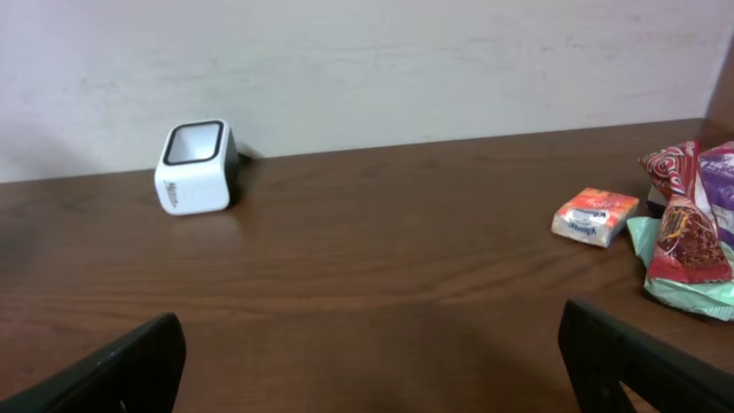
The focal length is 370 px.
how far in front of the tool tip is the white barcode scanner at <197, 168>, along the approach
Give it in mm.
Around 358 mm.

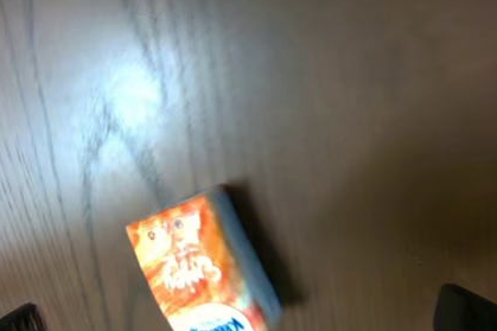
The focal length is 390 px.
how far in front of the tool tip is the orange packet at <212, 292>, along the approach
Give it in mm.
Around 73 mm.

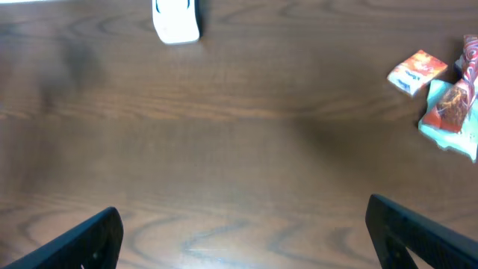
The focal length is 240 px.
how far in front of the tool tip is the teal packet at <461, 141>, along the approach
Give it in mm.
Around 253 mm.

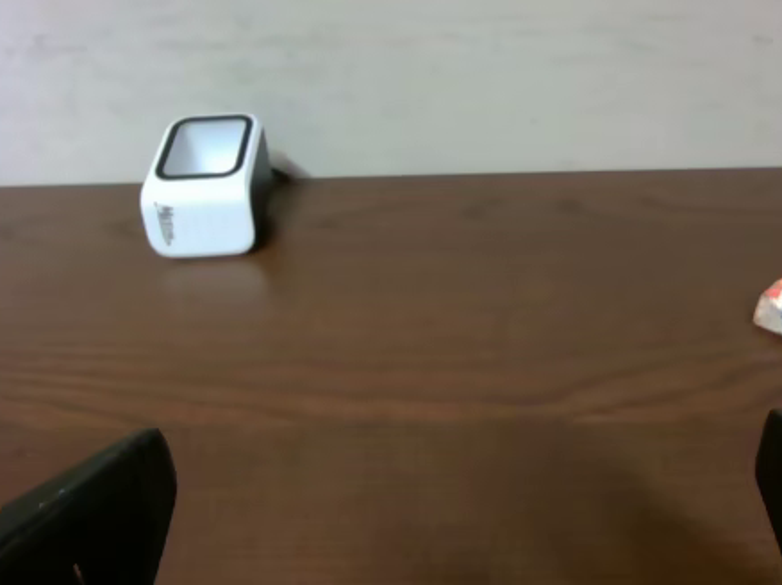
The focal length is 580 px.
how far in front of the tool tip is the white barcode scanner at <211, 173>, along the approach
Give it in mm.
Around 380 mm.

